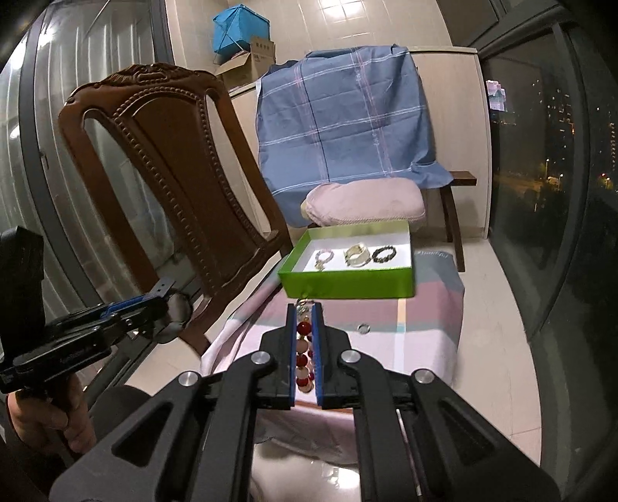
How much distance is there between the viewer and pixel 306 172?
3.993ft

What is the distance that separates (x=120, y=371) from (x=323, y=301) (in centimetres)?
117.4

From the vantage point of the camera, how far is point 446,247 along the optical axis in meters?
1.20

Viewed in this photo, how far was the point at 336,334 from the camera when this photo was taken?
9.4cm

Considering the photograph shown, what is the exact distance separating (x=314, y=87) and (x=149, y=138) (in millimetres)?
1023

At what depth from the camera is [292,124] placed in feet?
3.87

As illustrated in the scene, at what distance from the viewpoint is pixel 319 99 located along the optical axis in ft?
3.49

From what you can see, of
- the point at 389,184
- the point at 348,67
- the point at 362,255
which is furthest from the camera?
the point at 348,67

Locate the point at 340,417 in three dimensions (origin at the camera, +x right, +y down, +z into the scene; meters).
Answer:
(0.047, 0.228, 0.266)

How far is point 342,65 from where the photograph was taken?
0.94m

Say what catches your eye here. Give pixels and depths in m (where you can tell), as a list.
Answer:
- small ring (362, 328)
- pale bead bracelet (323, 255)
- cream bangle (357, 255)
- green box (348, 288): 0.457 m
- carved wooden chair (162, 174): 0.359 m
- dark bead bracelet (384, 253)

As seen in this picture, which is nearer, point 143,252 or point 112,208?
point 112,208

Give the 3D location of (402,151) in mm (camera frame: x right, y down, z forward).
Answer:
(487, -501, 1058)

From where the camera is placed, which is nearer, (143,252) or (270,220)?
(143,252)

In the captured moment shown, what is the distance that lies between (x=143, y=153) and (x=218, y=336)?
0.37m

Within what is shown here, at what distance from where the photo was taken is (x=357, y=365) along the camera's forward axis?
71 mm

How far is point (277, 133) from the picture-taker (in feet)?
4.00

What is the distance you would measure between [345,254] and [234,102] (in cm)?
131.2
